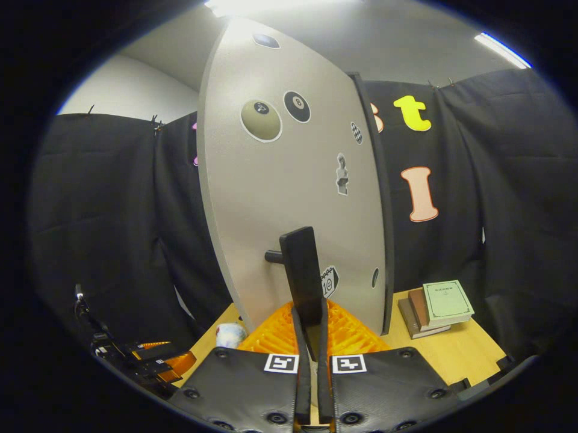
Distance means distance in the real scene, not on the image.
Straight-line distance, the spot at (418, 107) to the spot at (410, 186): 14 in.
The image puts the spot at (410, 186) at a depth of 20 in.
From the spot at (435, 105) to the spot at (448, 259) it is 26 in.
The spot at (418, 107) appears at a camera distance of 18 in.
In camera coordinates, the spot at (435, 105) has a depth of 17 in.
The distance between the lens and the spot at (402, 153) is 20 in.
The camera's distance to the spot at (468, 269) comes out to 17 in.
